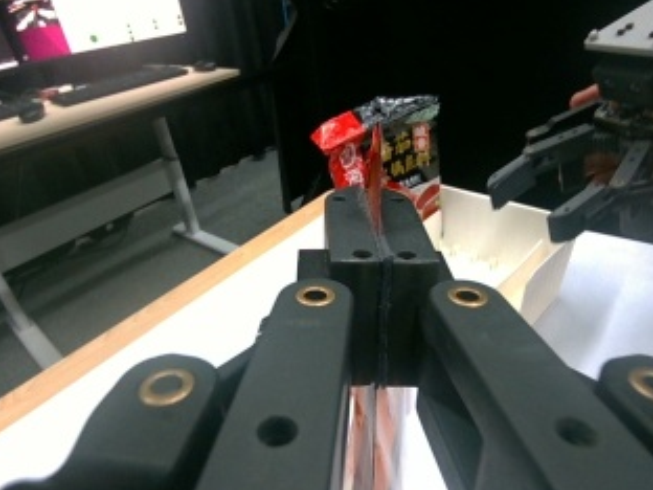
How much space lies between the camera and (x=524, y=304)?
1.344ft

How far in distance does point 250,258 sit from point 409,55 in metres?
0.91

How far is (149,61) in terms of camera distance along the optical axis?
2.06m

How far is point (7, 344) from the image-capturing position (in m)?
1.64

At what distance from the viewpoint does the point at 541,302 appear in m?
0.45

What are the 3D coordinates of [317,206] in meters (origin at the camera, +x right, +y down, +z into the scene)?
(-0.016, -0.067, 0.792)

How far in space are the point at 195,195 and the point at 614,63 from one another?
2.44 meters

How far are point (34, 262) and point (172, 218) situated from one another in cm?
63.5

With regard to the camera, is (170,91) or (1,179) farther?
(1,179)

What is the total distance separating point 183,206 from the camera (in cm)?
201.6

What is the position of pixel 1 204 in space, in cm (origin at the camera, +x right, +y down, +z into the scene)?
(-128.0, -16.1, 179.7)

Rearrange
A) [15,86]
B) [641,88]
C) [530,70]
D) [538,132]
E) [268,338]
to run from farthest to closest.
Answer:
[15,86], [530,70], [538,132], [641,88], [268,338]

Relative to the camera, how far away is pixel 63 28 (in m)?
1.56

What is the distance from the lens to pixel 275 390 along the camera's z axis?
0.06m

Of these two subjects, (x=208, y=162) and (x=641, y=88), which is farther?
(x=208, y=162)

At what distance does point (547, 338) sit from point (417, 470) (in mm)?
198

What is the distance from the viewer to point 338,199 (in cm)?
12.5

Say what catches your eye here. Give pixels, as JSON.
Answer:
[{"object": "white box", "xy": [520, 277]}, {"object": "packet", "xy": [373, 434]}]
